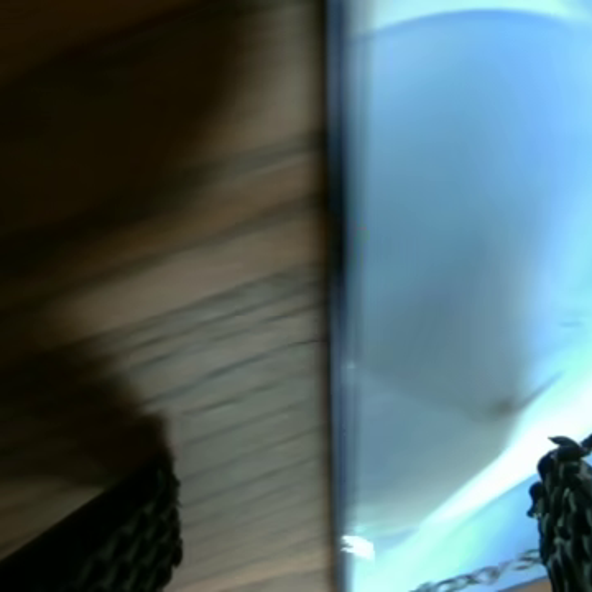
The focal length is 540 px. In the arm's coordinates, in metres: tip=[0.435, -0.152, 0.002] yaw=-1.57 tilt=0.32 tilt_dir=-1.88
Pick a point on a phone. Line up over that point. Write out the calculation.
Phone: pixel (558, 129)
Spot straight below the gripper: (321, 446)
Gap right in the picture ≈ 0.037 m
Gap up in the picture ≈ 0.059 m
Picture right, in the arm's axes = (cos(yaw), sin(yaw)) = (cos(-1.57), sin(-1.57)) = (0.001, -1.000)
Picture up, in the arm's axes = (-sin(yaw), cos(yaw)) = (1.000, 0.001)
Move = gap right · picture right + gap up · picture up = 0.037 · (0.001, -1.000) + 0.059 · (1.000, 0.001) = (0.059, -0.037) m
Target = tip + move = (0.435, -0.152) + (0.059, -0.037) = (0.494, -0.189) m
Length of the move = √(0.059² + (-0.037)²) = 0.070 m
Already lined up (within 0.02 m)? 0.070 ≥ 0.02, so no
